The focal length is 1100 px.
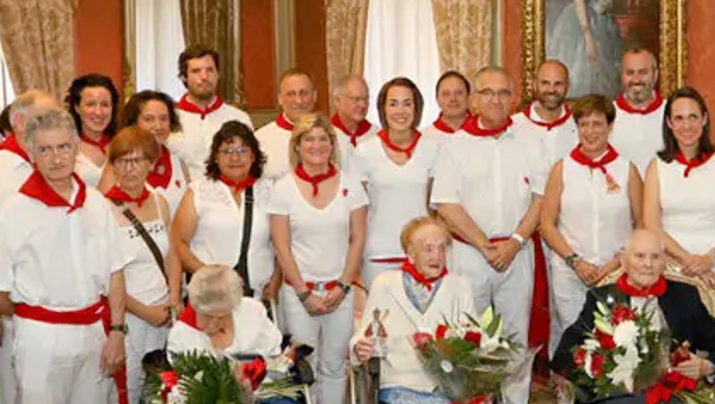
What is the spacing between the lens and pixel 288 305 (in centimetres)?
571

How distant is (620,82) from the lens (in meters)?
7.61

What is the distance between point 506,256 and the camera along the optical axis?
5838 millimetres

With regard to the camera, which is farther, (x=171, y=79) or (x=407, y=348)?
(x=171, y=79)

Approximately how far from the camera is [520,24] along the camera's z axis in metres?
8.45

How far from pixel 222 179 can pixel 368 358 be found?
4.64 feet

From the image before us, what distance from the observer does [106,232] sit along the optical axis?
15.1ft

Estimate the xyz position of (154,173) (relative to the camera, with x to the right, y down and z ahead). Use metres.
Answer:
(-1.00, -0.14, 5.74)

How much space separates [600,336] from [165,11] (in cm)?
712

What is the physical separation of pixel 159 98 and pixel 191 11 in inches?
193

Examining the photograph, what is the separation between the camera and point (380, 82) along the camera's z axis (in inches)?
401

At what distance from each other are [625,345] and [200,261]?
222 cm

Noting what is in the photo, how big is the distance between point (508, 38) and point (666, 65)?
169 centimetres

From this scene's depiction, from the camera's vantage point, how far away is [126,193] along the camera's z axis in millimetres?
5201

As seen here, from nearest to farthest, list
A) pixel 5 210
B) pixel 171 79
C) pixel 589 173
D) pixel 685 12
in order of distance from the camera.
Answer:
pixel 5 210, pixel 589 173, pixel 685 12, pixel 171 79

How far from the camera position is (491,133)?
5.94 m

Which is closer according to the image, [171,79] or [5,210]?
[5,210]

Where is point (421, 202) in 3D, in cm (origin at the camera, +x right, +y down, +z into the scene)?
(35, 0, 593)

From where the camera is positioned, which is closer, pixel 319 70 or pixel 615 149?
pixel 615 149

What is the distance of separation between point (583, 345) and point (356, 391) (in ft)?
3.42

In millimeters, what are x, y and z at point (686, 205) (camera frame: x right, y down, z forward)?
(1644, 13, 5340)

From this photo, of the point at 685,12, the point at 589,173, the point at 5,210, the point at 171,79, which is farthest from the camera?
the point at 171,79

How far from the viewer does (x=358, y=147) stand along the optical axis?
6.06 metres
